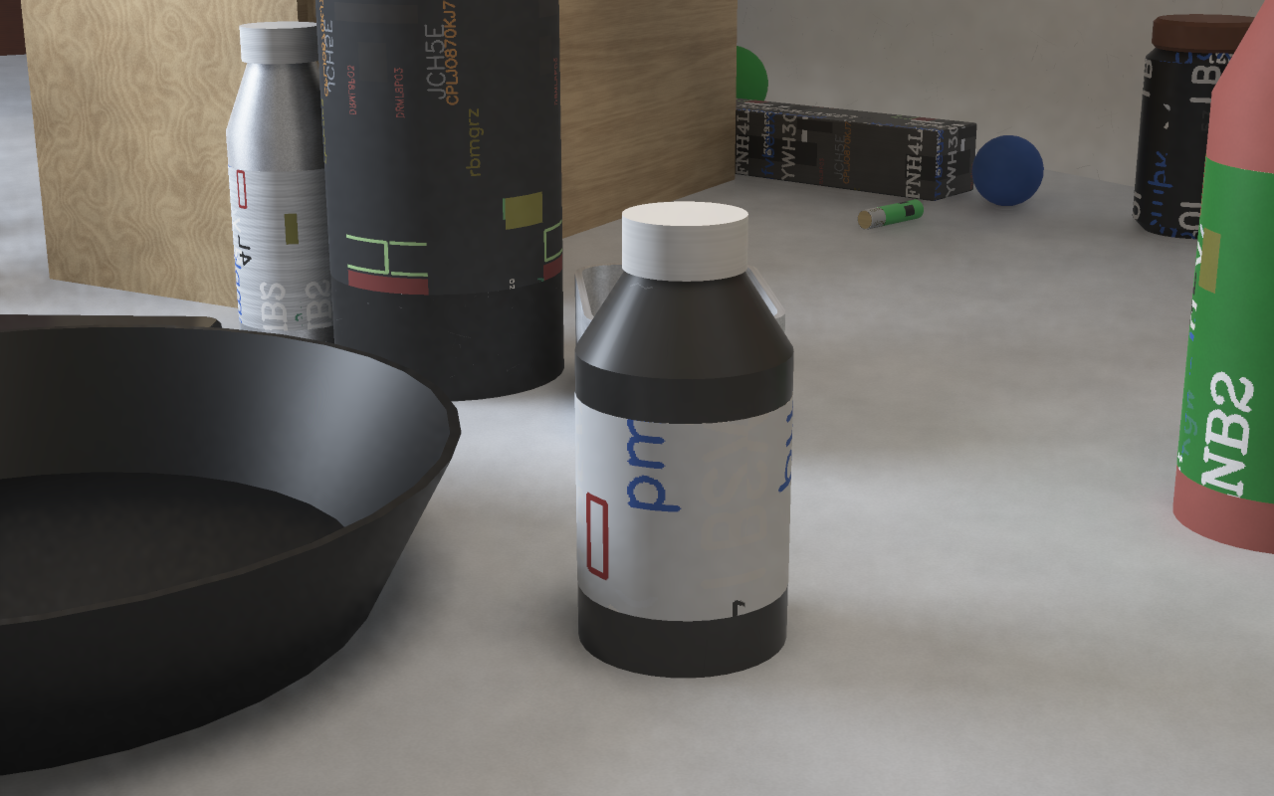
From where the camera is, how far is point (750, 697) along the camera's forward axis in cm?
41.1

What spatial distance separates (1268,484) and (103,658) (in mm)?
317

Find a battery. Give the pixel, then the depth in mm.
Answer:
[890, 214], 934 mm

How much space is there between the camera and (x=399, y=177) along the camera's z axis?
613mm

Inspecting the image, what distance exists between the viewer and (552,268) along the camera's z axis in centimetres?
64.9

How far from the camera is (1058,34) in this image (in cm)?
121.8

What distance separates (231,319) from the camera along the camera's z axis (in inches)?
29.51

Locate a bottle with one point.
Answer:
[280,184]

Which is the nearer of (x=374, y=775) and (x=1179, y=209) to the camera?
(x=374, y=775)

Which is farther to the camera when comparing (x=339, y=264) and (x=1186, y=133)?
(x=1186, y=133)

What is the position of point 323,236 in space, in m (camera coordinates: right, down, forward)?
(-0.120, -0.062, 0.669)

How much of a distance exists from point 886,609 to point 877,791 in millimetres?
95

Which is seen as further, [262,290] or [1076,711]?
[262,290]

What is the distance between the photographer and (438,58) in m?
0.599

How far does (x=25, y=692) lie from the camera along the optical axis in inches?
14.14

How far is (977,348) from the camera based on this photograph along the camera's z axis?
703 mm

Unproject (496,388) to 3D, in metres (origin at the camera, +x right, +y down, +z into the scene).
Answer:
(-0.052, -0.003, 0.639)

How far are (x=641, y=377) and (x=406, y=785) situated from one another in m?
0.105

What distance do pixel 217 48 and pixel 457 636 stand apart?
0.382 meters
